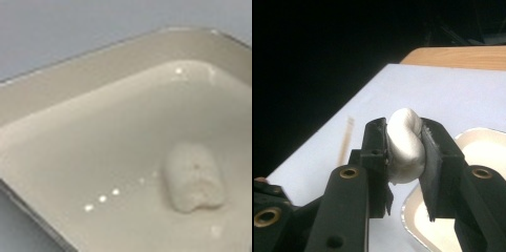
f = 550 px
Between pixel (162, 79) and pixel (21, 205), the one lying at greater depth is pixel (162, 79).
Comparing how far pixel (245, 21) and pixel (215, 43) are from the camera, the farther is pixel (245, 21).
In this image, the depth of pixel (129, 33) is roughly 35.2 cm.
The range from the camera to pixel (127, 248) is 21.0 cm.
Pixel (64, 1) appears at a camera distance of 38.8 cm.
